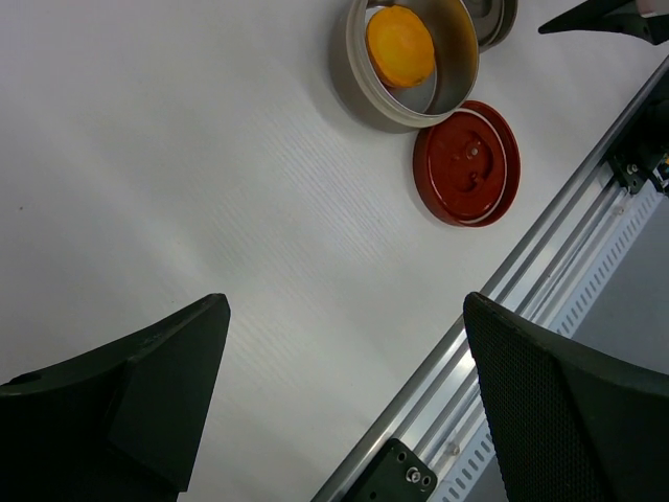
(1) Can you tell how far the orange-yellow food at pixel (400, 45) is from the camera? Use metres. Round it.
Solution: 0.32 metres
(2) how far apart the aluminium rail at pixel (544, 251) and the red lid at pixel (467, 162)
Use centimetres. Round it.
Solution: 14 centimetres
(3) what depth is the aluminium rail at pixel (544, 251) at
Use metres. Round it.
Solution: 0.44 metres
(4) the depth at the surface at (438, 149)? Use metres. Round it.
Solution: 0.37 metres
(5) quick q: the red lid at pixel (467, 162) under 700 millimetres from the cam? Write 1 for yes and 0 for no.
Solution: 1
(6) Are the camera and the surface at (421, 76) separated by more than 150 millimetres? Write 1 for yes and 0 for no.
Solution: 1
